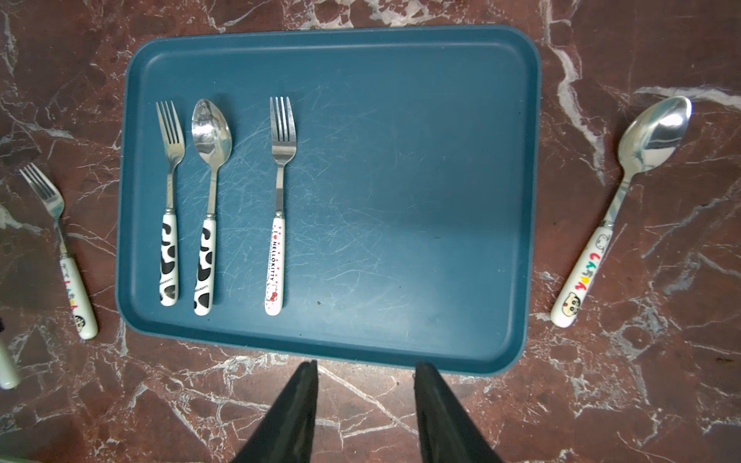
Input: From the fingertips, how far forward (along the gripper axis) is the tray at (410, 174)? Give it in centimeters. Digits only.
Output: 16.1
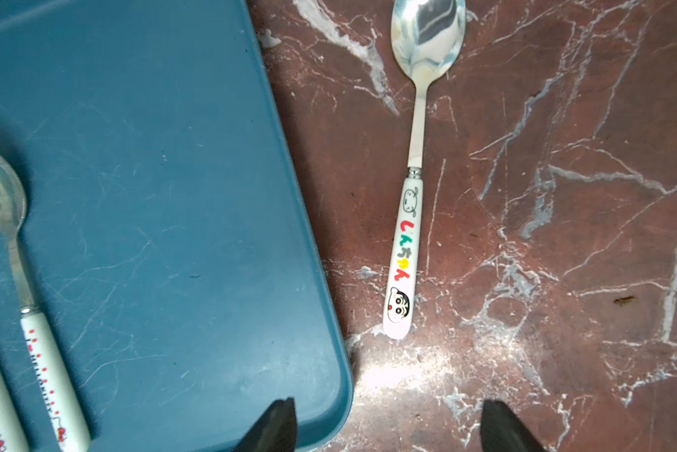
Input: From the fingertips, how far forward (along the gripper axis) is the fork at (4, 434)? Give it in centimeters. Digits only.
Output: 5.6
